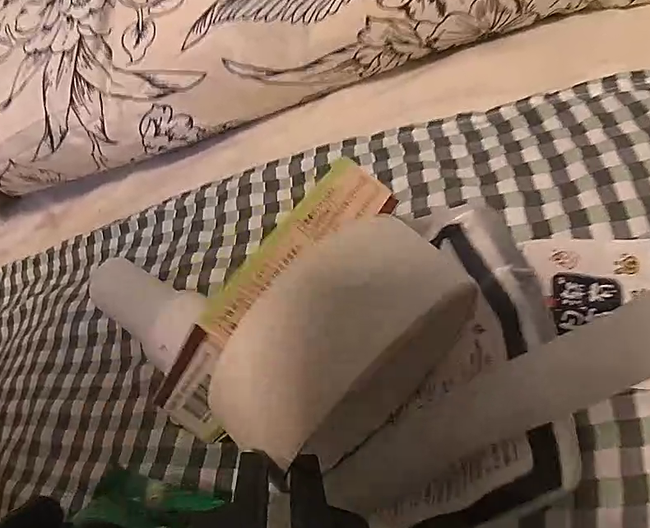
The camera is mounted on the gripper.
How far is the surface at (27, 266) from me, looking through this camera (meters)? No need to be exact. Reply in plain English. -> The camera sees the surface at (27, 266) at a depth of 0.41 m.
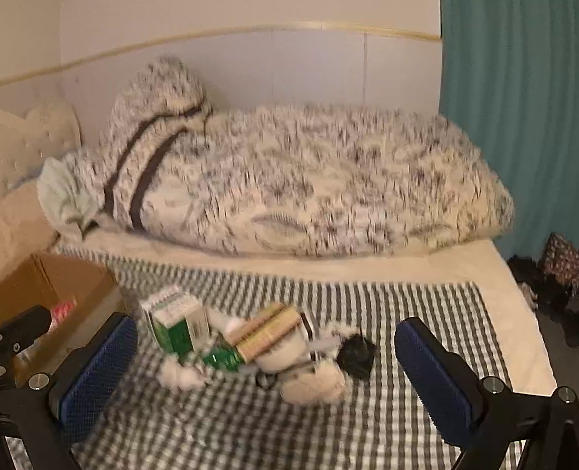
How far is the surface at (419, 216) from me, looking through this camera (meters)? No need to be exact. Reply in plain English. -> The camera sees the surface at (419, 216) at a depth of 0.68 m.
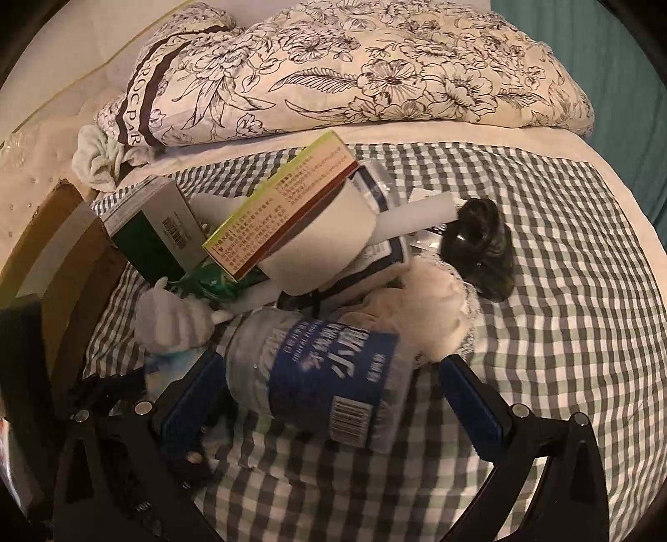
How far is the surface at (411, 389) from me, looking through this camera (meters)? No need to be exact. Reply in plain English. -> The camera sees the surface at (411, 389) at a depth of 0.14 m.
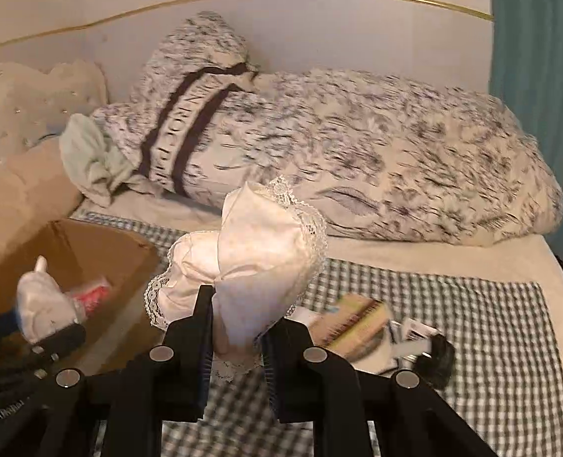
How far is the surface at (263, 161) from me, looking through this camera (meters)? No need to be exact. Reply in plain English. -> The camera sees the surface at (263, 161) at a depth of 0.59 m.
